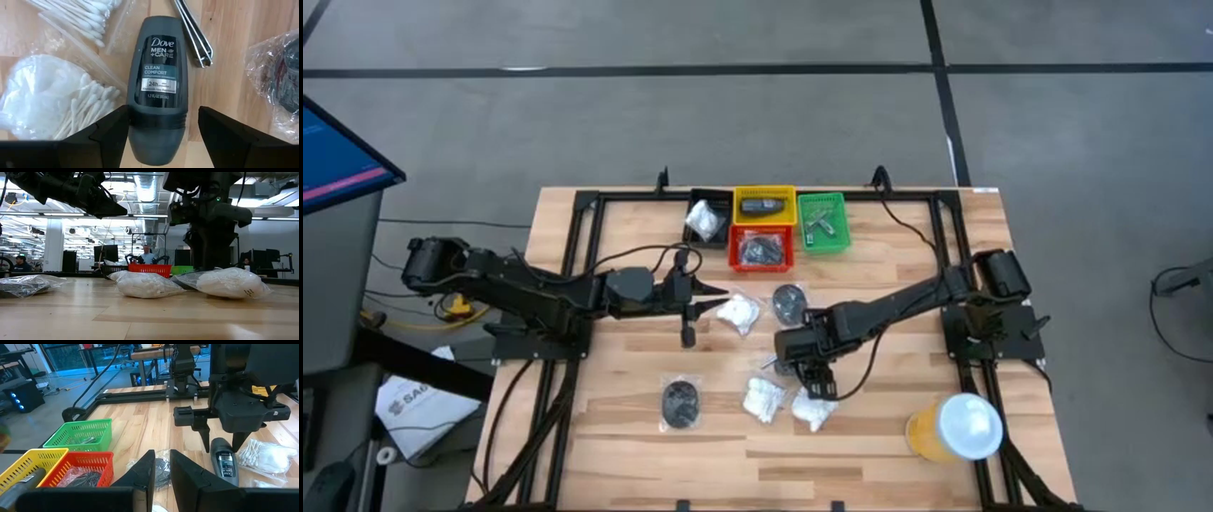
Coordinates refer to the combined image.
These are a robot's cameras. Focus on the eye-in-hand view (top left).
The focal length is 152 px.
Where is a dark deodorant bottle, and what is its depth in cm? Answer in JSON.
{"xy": [158, 80], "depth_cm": 10.2}
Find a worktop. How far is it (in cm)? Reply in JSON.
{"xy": [224, 28], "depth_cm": 13.0}
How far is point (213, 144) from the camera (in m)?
0.084
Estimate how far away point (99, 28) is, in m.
0.120
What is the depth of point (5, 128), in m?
0.113
